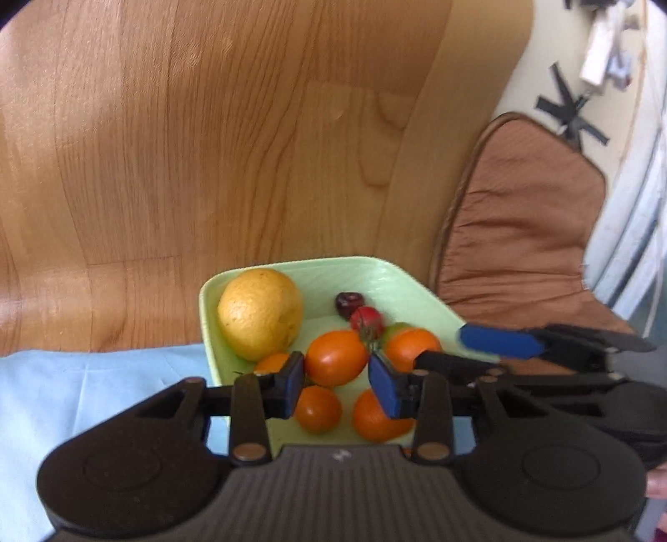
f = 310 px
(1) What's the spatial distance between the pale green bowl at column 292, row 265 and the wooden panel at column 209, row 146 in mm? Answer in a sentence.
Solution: The pale green bowl at column 292, row 265 and the wooden panel at column 209, row 146 are 117 mm apart.
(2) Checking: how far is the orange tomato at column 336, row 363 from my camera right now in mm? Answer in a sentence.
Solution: Along the camera's viewing axis, the orange tomato at column 336, row 363 is 137 mm out.
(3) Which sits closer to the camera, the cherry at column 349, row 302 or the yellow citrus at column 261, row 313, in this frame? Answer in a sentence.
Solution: Checking the cherry at column 349, row 302 against the yellow citrus at column 261, row 313, the one with less depth is the yellow citrus.
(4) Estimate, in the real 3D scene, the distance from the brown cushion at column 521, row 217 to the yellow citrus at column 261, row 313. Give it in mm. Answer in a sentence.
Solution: distance from the brown cushion at column 521, row 217 to the yellow citrus at column 261, row 313 is roughly 296 mm
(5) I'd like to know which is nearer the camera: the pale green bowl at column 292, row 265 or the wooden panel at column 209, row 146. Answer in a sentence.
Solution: Between the pale green bowl at column 292, row 265 and the wooden panel at column 209, row 146, the one more in the foreground is the wooden panel.
